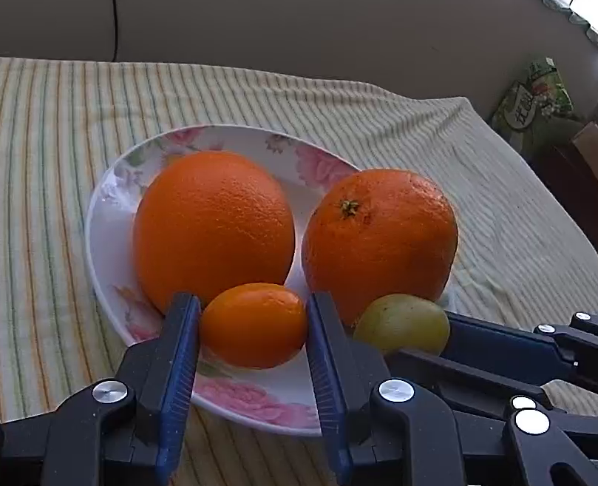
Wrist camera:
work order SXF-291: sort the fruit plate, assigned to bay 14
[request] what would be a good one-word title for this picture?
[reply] fruit
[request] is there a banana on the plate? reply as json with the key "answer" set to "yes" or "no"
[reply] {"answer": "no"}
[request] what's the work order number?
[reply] the work order number is SXF-291.
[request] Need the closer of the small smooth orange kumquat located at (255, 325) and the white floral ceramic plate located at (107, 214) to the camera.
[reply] small smooth orange kumquat
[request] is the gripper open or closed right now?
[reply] it's closed on a small orange fruit, with a finger on each side.
